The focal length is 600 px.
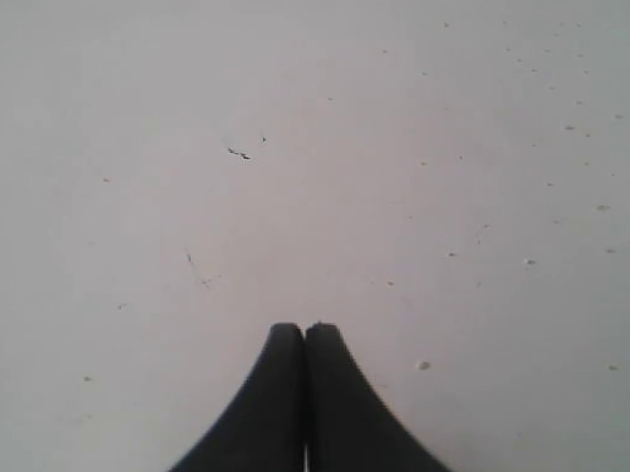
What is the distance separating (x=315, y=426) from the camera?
0.088 m

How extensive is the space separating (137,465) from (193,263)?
8.7cm

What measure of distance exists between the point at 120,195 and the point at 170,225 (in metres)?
0.035

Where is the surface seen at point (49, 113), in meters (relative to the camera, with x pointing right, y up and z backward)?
(-0.152, 0.070, -0.339)

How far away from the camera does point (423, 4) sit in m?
0.398

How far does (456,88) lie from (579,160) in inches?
3.08

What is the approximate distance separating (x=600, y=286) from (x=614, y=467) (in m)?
0.075

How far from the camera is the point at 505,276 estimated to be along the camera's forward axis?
26.5cm

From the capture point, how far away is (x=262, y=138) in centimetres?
32.1

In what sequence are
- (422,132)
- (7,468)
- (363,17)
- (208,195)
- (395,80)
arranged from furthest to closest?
(363,17), (395,80), (422,132), (208,195), (7,468)

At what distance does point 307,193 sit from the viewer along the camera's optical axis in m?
0.297

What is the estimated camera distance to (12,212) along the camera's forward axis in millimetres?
294

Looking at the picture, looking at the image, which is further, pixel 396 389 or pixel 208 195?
pixel 208 195

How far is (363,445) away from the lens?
7.7 centimetres

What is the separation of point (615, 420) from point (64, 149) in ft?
0.933

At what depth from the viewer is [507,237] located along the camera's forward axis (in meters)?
0.278

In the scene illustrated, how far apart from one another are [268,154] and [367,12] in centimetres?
14.4

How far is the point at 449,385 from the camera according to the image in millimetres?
236

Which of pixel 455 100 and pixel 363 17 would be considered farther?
pixel 363 17

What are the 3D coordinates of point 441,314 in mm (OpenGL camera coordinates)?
(52, -33, -254)

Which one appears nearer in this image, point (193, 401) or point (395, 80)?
point (193, 401)

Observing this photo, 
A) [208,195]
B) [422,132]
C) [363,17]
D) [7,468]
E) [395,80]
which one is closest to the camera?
[7,468]

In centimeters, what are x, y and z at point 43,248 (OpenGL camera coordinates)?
(-12.7, -0.6, -28.0)
